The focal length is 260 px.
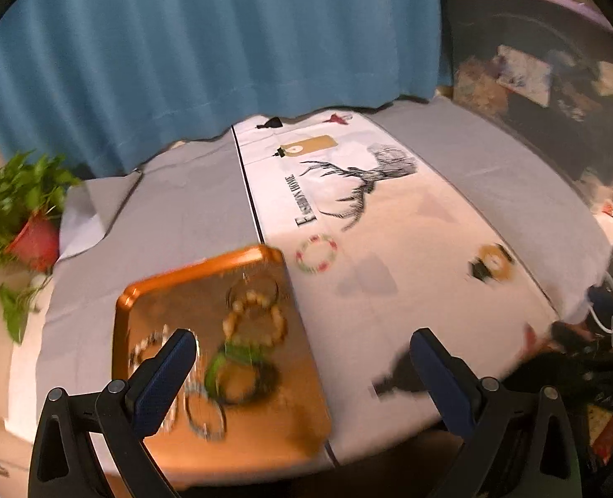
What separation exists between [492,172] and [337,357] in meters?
0.447

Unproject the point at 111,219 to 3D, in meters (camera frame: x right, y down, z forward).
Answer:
(-0.422, -0.067, 0.437)

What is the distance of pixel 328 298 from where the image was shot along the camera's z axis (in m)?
0.278

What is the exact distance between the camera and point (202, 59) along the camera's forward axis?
41.8 cm

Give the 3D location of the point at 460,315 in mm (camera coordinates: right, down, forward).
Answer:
(170, 72, 239)

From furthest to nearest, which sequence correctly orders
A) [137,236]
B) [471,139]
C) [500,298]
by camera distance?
[471,139]
[137,236]
[500,298]

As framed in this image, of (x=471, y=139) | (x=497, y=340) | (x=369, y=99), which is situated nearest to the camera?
(x=497, y=340)

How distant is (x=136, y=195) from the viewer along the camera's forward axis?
0.498m

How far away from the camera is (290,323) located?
26.5cm

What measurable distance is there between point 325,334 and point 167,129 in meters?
0.624

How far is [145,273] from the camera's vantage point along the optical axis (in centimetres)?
34.1

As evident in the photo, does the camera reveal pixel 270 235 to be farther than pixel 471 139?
No

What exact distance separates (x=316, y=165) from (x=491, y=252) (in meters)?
0.324

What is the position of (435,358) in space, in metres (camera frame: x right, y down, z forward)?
(0.048, 0.040, 0.080)

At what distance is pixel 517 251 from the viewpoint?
27.4cm

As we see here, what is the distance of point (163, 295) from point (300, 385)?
0.723 ft

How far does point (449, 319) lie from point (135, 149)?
72.3 centimetres

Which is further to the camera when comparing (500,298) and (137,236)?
(137,236)

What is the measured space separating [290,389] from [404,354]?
0.116 m

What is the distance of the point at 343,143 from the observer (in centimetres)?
49.2

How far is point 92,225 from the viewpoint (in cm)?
43.4

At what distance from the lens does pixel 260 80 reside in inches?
20.14

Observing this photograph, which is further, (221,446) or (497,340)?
(497,340)
